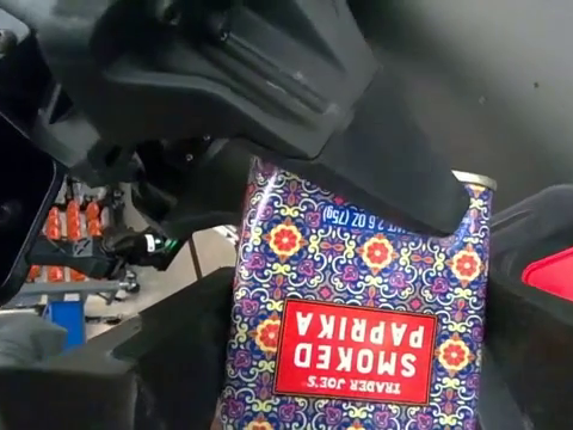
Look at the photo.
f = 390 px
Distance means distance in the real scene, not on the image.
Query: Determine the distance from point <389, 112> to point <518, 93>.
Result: about 314 mm
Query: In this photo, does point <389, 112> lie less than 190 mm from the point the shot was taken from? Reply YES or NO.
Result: YES
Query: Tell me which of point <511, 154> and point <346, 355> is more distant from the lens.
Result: point <511, 154>
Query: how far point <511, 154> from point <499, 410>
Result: about 219 mm
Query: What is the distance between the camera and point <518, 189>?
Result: about 315 mm
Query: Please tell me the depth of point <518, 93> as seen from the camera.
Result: about 322 mm
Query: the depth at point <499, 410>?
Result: about 309 mm
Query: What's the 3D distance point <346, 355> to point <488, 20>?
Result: about 385 mm
